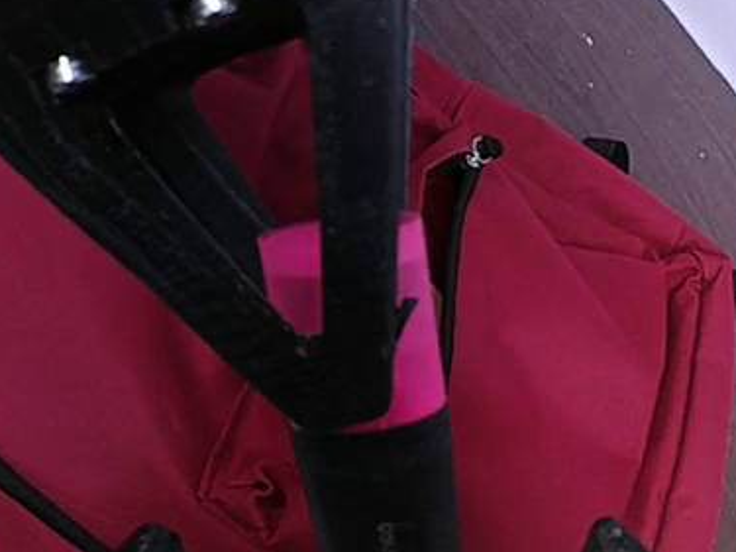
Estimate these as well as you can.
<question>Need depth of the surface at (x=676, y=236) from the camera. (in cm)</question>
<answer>roughly 37 cm</answer>
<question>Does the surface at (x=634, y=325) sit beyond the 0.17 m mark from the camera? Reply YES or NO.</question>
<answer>YES</answer>
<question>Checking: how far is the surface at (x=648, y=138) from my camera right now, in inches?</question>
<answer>roughly 19 in</answer>
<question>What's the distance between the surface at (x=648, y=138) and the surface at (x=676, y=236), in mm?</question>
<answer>roughly 154 mm</answer>
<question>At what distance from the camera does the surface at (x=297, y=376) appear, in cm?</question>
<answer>roughly 10 cm</answer>
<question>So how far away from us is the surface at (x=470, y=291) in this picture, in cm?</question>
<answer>roughly 28 cm</answer>
